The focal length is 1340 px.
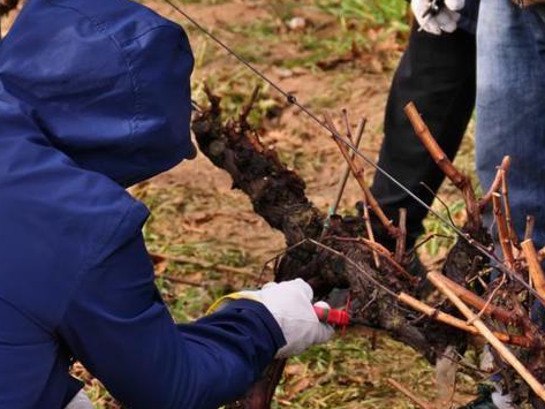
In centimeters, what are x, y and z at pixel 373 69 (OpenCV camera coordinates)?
(48, -64, 632)

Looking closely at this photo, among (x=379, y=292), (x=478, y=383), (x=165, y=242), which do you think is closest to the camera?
(x=379, y=292)

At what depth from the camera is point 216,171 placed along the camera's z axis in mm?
5571

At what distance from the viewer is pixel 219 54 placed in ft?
21.0

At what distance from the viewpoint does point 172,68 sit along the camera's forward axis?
89.0 inches

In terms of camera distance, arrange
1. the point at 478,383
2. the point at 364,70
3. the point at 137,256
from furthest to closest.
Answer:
1. the point at 364,70
2. the point at 478,383
3. the point at 137,256

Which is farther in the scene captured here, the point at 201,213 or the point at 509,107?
the point at 201,213

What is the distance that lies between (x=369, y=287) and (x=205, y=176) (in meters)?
2.75

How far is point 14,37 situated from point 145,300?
0.50 metres

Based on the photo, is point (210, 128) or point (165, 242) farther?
point (165, 242)

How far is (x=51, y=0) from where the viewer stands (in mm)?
2315

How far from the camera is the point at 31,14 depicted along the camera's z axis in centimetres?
229

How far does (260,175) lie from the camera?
10.2ft

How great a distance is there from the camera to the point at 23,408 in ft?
7.16

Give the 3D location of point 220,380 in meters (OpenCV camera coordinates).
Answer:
(-0.09, 0.31, 2.37)

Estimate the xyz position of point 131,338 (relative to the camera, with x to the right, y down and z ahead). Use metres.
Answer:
(-0.23, 0.22, 2.16)

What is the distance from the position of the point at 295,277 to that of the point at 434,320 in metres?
0.36

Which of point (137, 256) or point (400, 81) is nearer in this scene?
point (137, 256)

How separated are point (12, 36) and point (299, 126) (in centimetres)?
363

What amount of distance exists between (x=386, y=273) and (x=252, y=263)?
201 cm

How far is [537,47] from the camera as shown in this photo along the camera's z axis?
3.14 m

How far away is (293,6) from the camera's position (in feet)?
23.0

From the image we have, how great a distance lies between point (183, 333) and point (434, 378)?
1.71 metres
